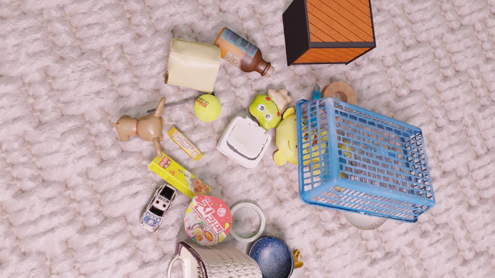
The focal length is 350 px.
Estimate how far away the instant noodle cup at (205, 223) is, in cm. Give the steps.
Edges: (208, 195), (208, 245)
True span ≈ 11.1 cm
Span in the image = 245 - 195 = 50 px
Depth = focal length × true span / span in the image = 350 × 11.1 / 50 = 77.7 cm
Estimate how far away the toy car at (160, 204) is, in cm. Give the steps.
Edges: (170, 185), (145, 230)
True span ≈ 11.6 cm
Span in the image = √((170 - 145)² + (230 - 185)²) = 51 px
Depth = focal length × true span / span in the image = 350 × 11.6 / 51 = 79.6 cm
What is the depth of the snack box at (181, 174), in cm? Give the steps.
Edges: (155, 156), (207, 194)
True span ≈ 14.8 cm
Span in the image = √((207 - 155)² + (194 - 156)²) = 64 px
Depth = focal length × true span / span in the image = 350 × 14.8 / 64 = 80.9 cm
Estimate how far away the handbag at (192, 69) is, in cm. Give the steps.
Edges: (167, 60), (218, 70)
True span ≈ 11.9 cm
Span in the image = √((218 - 167)² + (70 - 60)²) = 52 px
Depth = focal length × true span / span in the image = 350 × 11.9 / 52 = 80.1 cm
